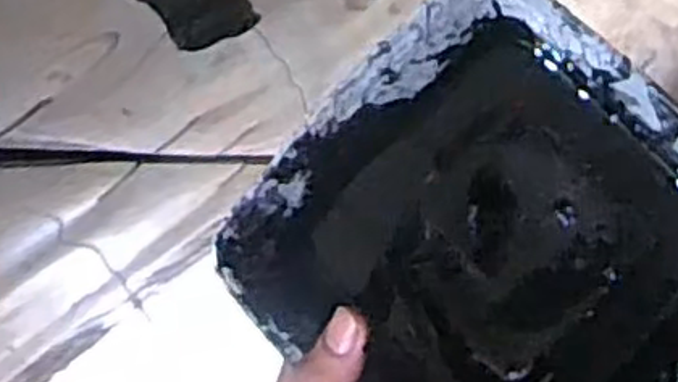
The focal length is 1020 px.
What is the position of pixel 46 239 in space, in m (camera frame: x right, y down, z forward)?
(-0.442, 0.073, 1.639)

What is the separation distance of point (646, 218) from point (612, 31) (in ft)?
4.028

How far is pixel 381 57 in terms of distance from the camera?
1.202 feet

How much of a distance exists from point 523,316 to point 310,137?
12.0 centimetres

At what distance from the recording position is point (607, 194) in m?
0.405

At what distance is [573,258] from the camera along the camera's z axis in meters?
0.412

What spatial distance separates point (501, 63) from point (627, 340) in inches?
4.87

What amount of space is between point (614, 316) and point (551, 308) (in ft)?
0.086

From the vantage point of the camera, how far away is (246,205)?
38.1cm

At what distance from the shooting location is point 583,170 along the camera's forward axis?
16.12 inches

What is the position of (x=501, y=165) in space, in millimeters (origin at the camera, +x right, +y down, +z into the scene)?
(68, -11, 422)

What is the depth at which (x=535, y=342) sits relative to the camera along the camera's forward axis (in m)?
0.416

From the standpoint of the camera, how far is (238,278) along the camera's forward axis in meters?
0.382

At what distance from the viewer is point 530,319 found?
0.418 m

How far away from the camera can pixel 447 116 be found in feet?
1.392

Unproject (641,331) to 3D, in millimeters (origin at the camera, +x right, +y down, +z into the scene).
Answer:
(120, 56, 397)
